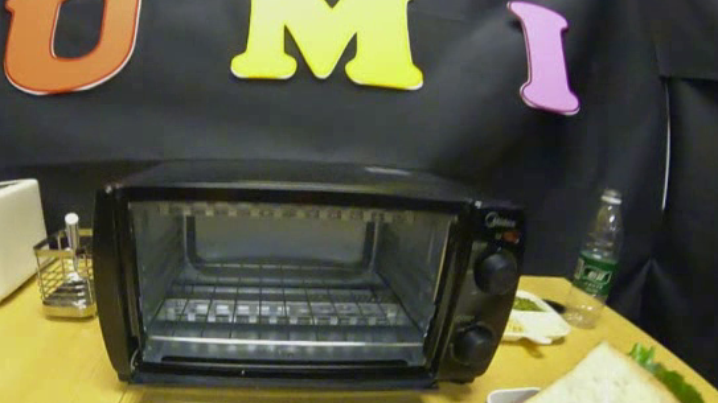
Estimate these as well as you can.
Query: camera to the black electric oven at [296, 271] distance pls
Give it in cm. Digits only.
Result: 52
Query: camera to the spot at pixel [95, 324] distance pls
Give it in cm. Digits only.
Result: 38
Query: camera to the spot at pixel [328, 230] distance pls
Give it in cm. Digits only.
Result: 52
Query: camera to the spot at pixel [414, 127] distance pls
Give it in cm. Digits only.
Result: 76
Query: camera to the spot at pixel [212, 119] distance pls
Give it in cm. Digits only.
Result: 67
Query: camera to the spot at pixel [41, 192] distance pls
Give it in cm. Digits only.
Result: 60
